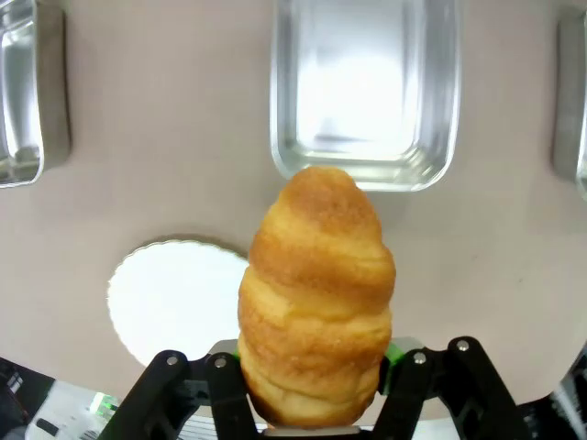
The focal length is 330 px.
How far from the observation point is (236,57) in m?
0.243

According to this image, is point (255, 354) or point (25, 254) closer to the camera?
point (255, 354)

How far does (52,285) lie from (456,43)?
505 mm

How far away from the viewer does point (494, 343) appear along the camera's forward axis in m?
0.352

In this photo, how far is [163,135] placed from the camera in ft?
0.893

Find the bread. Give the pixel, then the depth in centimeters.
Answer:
[316, 298], 9.2 centimeters

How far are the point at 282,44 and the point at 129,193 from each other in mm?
202

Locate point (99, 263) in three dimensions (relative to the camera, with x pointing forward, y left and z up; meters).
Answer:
(0.331, 0.221, -0.042)

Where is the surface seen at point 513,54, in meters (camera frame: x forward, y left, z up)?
(0.223, -0.197, 0.155)

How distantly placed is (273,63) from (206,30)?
9.1 cm

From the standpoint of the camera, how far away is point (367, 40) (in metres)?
0.233

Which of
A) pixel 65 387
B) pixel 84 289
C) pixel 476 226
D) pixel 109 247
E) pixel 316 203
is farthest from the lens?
pixel 65 387

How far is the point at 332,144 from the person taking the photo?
27.0 cm

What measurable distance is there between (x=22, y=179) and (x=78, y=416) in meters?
0.581

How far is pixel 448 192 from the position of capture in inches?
11.02

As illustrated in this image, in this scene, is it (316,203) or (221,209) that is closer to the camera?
(316,203)

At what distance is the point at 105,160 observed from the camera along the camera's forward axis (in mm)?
283

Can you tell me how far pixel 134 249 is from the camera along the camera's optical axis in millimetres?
320
